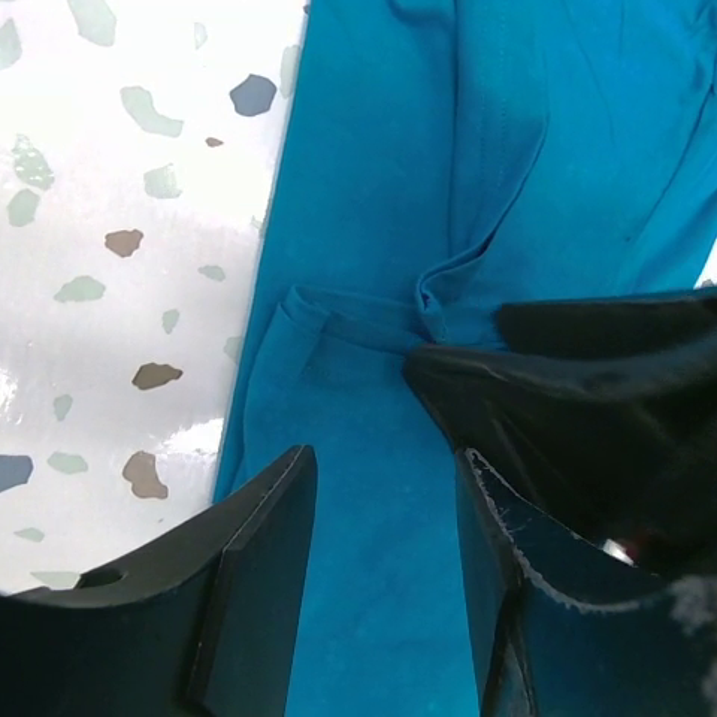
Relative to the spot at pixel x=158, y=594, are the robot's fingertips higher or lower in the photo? higher
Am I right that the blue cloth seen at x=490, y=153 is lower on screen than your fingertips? no
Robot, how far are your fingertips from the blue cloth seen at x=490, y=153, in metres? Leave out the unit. 0.135
